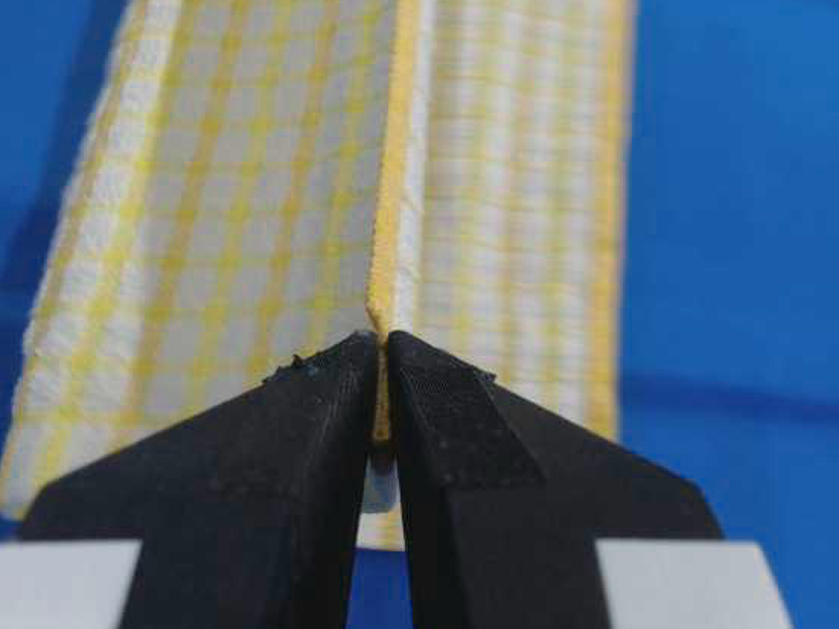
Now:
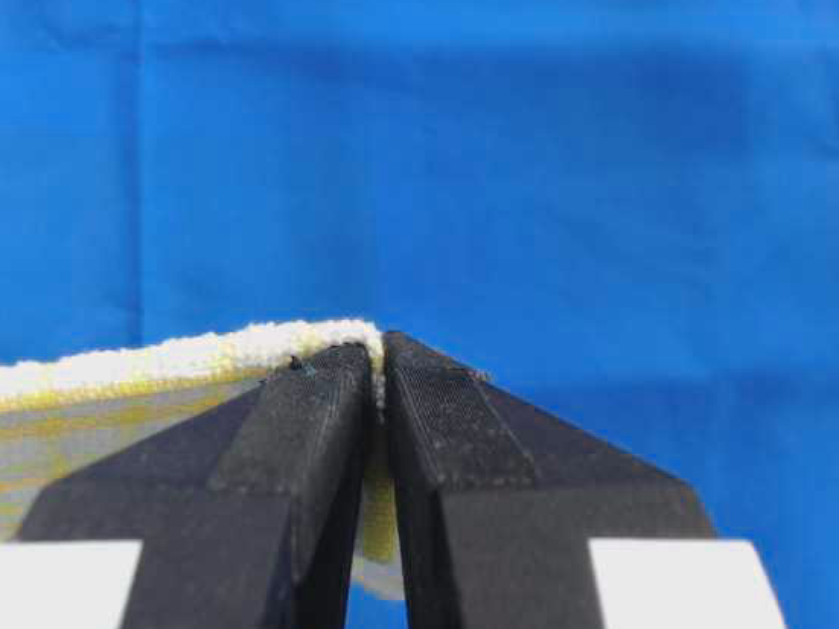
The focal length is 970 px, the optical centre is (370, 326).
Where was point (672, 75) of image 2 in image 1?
out of view
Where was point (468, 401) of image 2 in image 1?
on the gripper
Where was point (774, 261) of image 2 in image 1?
out of view
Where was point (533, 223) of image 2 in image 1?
out of view
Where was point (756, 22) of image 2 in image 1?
out of view
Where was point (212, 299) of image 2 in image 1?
out of view
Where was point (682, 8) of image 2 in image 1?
out of view
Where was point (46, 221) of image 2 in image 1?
out of view
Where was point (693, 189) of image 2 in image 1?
out of view
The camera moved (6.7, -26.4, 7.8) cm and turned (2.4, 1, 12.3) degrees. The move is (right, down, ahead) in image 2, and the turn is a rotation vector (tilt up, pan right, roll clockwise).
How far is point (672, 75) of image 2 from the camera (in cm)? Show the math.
Same point in image 1: out of view, so can't triangulate
Depth ≈ 38.0 cm
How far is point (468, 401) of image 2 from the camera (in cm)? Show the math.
Same point in image 1: it moves with the camera, so can't triangulate
Depth ≈ 11.0 cm
